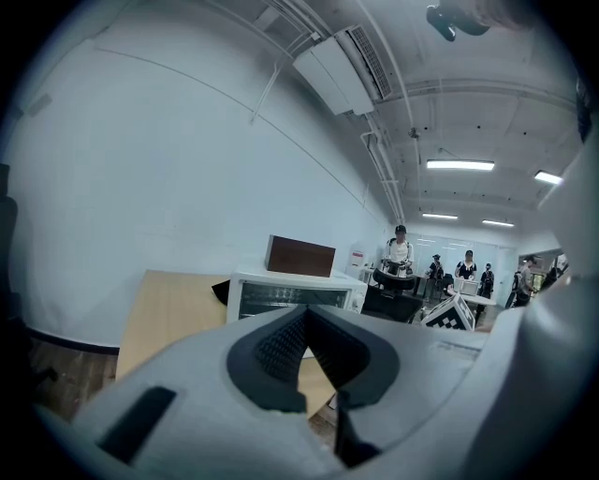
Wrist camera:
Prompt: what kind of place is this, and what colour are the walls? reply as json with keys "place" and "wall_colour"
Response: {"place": "large indoor workspace", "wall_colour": "white"}

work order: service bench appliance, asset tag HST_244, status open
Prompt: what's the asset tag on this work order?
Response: the asset tag is HST_244.

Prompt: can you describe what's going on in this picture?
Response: it's a wide fisheye view from a gripper with dark jaws, facing a wooden table beside a white wall. a white oven-like appliance sits there with a dark brown block-shaped object on top. several people are standing around further back in the room.

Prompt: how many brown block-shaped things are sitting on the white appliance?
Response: just one

Prompt: Say whether the spot at column 393, row 232 sits closer to the lens than the brown box seen at column 300, row 255 does.
Response: No

